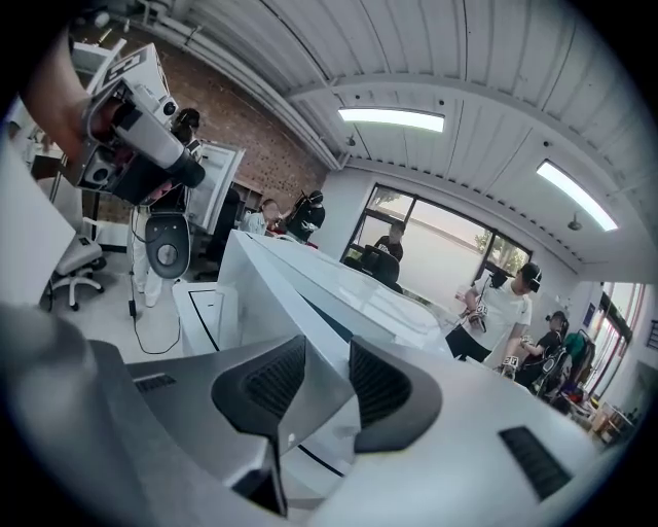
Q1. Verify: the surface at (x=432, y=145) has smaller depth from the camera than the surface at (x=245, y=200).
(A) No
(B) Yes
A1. B

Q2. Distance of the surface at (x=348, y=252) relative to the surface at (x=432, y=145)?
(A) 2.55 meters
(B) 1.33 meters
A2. A

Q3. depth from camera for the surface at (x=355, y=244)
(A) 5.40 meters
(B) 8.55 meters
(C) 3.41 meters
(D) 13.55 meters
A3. C

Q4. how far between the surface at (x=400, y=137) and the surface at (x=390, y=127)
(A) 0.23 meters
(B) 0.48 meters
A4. A

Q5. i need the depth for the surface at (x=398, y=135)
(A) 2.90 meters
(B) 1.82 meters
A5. B

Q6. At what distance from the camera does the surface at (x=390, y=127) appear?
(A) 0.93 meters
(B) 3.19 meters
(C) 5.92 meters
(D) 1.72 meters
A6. D

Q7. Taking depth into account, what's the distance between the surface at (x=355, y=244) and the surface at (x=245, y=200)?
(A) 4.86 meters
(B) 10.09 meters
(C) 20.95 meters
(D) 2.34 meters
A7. D

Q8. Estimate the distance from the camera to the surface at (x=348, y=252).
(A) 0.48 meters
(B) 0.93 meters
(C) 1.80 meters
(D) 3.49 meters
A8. D

